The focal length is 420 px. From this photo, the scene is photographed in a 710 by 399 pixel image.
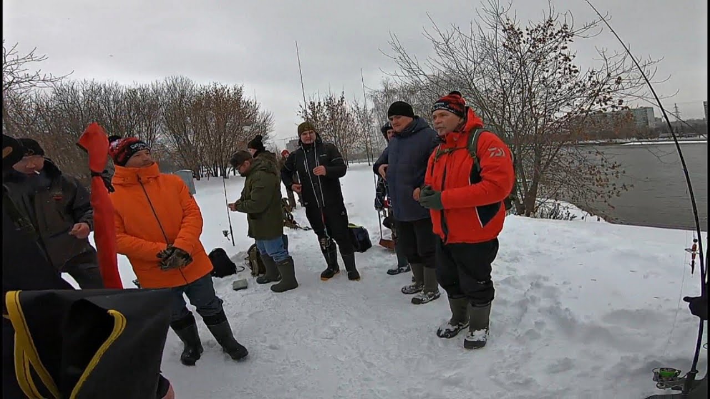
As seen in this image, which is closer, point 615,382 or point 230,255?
point 615,382

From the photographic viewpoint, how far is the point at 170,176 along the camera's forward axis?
2988 millimetres

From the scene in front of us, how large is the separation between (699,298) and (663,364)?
879 mm

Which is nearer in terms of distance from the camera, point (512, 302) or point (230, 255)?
point (512, 302)

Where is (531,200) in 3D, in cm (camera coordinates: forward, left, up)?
(996, -420, -3)

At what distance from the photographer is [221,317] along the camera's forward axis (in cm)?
308

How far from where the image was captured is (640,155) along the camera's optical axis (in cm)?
927

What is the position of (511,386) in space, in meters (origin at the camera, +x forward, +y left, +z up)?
(2.53, -0.95, -1.13)

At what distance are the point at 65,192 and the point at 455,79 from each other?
9119 millimetres

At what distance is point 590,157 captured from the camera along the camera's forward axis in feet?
31.8

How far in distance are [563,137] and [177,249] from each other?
902 cm

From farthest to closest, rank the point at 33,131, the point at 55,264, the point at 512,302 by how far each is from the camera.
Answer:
1. the point at 33,131
2. the point at 512,302
3. the point at 55,264

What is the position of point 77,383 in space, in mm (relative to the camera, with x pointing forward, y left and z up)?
(953, 633, -421)

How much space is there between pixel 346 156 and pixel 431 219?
21.7 meters

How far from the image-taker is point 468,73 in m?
10.1

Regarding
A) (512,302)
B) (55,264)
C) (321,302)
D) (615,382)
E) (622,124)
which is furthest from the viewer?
(622,124)

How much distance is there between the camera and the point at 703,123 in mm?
1475

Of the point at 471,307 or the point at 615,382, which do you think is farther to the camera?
the point at 471,307

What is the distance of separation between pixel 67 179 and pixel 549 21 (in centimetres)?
930

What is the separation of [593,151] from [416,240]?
7561 millimetres

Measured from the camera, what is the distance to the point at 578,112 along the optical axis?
919cm

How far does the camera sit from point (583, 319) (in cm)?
291

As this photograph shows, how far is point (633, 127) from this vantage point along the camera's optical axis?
780 cm
